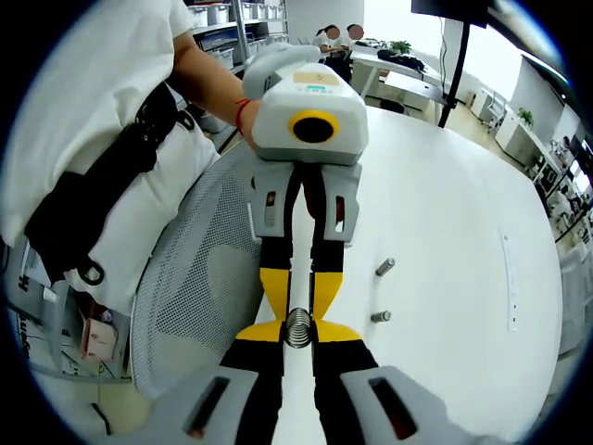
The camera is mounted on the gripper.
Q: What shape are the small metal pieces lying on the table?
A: They are small cylinders.
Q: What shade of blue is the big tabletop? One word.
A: White
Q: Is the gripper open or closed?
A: The gripper is closed on a metal spring.
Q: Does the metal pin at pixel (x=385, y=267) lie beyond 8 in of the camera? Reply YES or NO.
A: YES.
